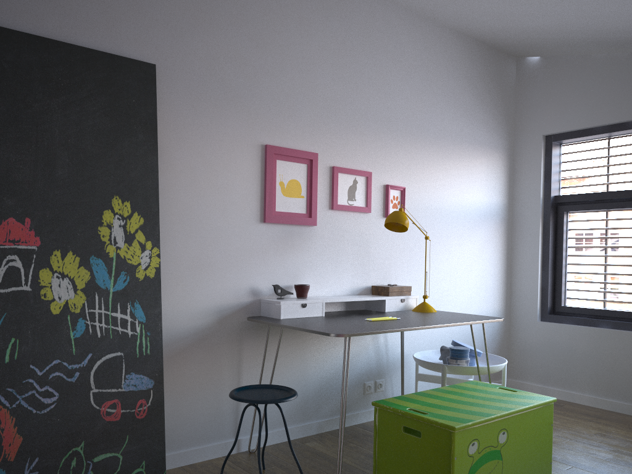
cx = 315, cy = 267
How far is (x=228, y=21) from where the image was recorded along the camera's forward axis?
2.93 meters

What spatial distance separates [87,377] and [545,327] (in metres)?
3.53

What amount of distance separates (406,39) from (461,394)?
8.10ft

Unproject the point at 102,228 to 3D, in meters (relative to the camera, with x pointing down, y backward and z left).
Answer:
(-0.17, -2.44, 0.95)

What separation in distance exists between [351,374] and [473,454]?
1337 mm

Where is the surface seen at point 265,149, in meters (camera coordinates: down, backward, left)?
(-0.66, -3.09, 0.28)

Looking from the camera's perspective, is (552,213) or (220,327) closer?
(220,327)

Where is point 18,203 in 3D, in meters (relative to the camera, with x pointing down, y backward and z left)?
(-0.26, -2.23, 1.22)

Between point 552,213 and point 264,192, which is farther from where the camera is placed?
point 552,213

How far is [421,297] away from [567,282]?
1392 mm

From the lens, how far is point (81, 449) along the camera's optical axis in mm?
2317

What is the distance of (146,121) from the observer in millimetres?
2602

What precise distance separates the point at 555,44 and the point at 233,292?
9.99ft

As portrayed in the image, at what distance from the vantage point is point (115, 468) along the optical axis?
2.40 m

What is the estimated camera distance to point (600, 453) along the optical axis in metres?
3.12

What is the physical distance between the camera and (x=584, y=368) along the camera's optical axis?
4200 mm

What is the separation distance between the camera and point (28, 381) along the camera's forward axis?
7.25 feet

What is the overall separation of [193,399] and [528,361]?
9.69 feet

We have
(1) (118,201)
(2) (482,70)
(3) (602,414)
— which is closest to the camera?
(1) (118,201)

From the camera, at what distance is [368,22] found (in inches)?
141

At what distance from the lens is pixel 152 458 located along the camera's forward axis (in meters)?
2.50

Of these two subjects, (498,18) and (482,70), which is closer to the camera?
(498,18)

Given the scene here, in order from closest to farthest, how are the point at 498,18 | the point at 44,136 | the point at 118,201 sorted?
the point at 44,136 < the point at 118,201 < the point at 498,18
